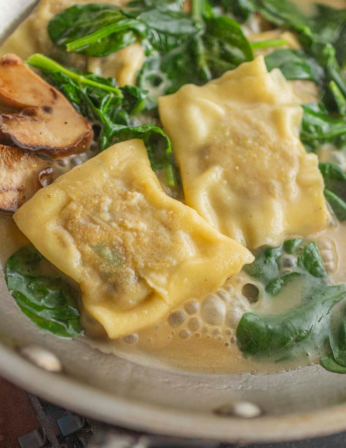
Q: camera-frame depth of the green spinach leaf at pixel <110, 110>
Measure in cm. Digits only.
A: 21.3
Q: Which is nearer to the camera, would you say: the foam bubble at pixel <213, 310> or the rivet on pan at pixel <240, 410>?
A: rivet on pan
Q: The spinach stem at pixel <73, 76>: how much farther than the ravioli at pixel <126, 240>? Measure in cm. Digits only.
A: 2.9
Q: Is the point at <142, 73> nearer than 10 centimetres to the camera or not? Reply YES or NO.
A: NO.
